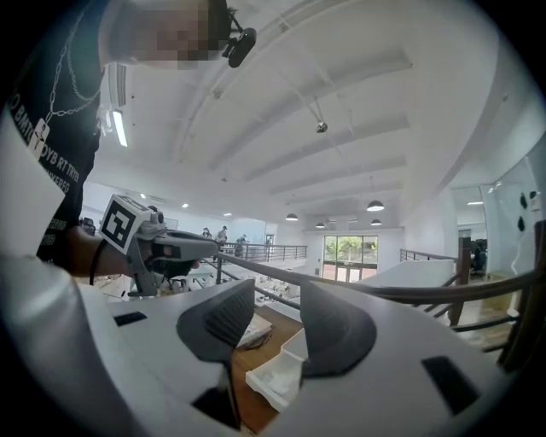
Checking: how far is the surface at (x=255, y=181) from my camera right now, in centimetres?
564.9

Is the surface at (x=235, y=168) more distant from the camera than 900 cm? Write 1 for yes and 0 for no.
0

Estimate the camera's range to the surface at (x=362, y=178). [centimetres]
423.6

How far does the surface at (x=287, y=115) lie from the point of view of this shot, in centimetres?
216.6

